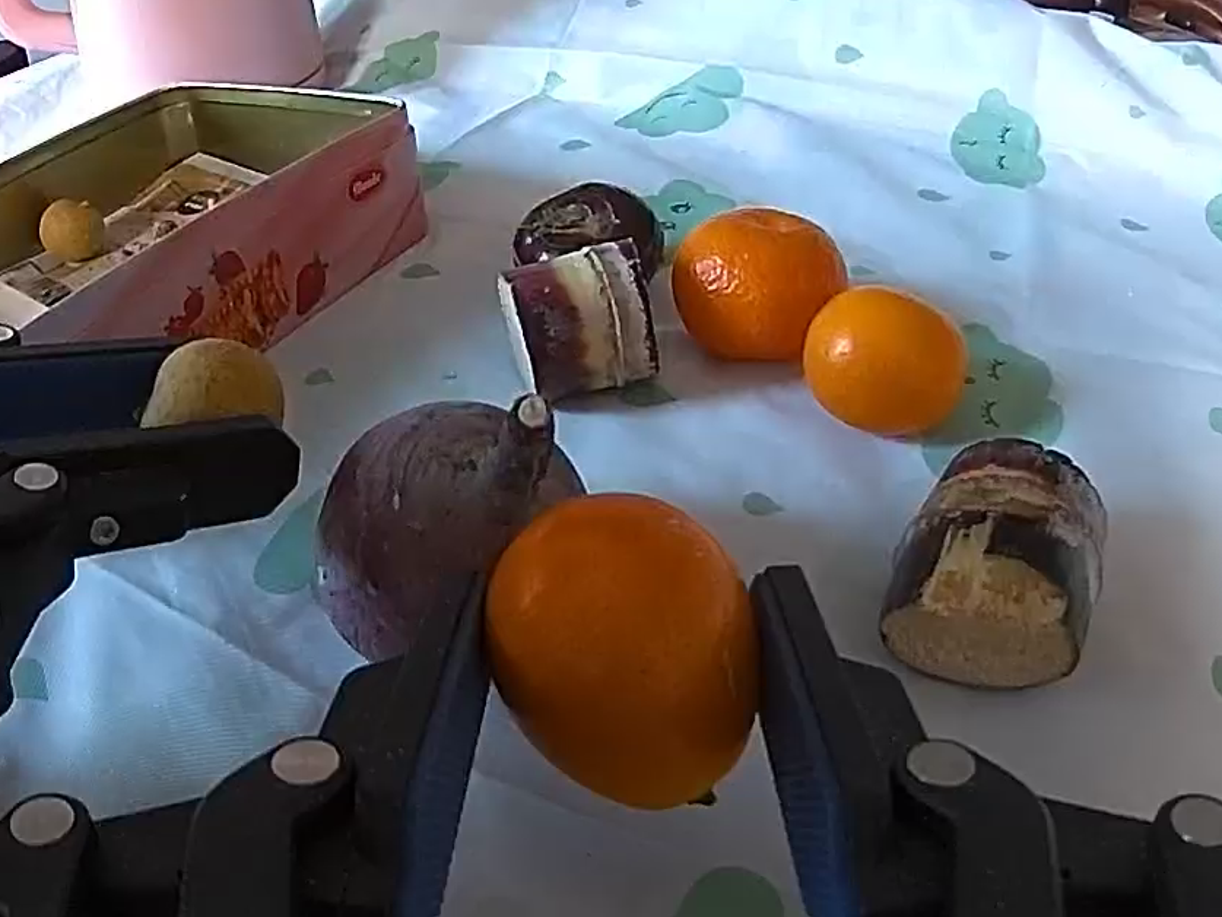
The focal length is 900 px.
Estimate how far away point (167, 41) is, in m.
0.395
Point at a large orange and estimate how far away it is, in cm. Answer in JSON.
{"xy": [882, 352], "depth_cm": 20.2}
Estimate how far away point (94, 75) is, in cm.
41.5
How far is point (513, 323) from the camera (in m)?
0.217
